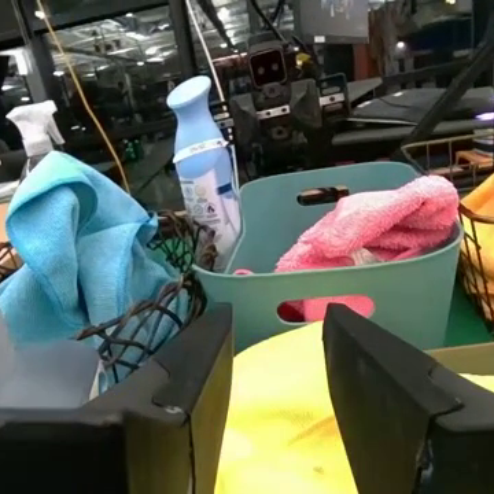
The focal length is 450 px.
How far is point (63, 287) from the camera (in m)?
0.338
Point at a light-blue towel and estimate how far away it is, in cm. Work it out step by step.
Location: (67, 268)
Endpoints: (37, 166), (103, 321)
Apparent size = sqrt((103 - 37)**2 + (321 - 166)**2) = 168 px
Real size ~ 13.8 cm
Depth = focal length * real size / apparent size = 450 * 13.8 / 168 = 37.0 cm
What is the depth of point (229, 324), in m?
0.096
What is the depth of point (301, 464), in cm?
20.3
